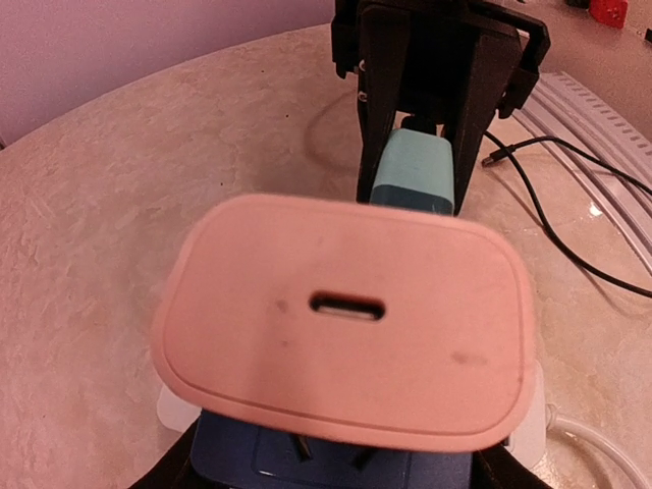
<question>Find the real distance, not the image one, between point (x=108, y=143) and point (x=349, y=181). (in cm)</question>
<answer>28.1</answer>
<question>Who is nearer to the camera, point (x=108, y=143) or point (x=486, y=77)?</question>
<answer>point (x=486, y=77)</answer>
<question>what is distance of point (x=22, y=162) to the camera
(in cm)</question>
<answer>36.6</answer>
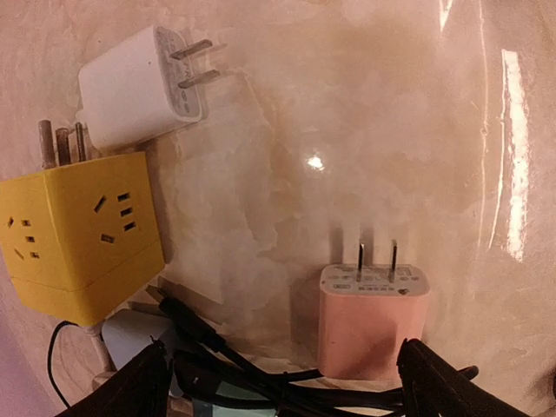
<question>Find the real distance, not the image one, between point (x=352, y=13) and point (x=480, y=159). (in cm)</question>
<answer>7.7</answer>
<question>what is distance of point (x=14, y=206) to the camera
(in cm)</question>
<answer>8.8</answer>
